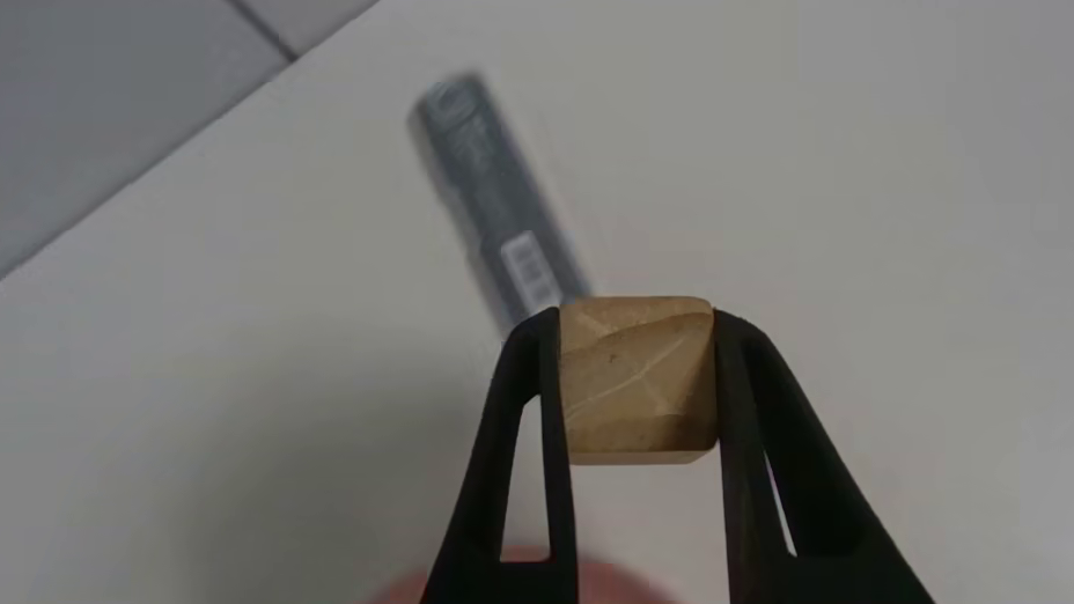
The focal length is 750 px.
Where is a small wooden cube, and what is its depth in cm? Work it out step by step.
Pixel: (634, 340)
Edges: (637, 298), (639, 463)
Size in the image = √((639 - 637)² + (463 - 298)²) = 165 px
True size ≈ 2.3 cm
Distance from the camera = focal length · true size / size in the image = 750 · 2.3 / 165 = 10.5 cm
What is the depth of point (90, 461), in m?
0.350
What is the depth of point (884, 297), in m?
0.280
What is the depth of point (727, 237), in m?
0.300
